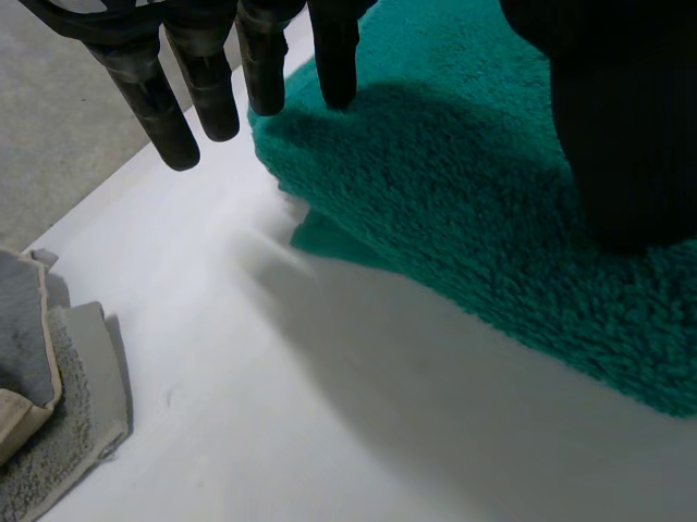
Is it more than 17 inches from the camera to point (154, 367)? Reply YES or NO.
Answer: NO
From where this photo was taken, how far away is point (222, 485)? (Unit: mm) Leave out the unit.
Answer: 135
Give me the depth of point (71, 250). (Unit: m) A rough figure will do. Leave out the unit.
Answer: 0.41
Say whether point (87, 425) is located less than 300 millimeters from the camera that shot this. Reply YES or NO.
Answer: YES
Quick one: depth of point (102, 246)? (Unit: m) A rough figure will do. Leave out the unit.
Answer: 0.36
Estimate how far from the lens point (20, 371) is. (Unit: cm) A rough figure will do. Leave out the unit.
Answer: 22
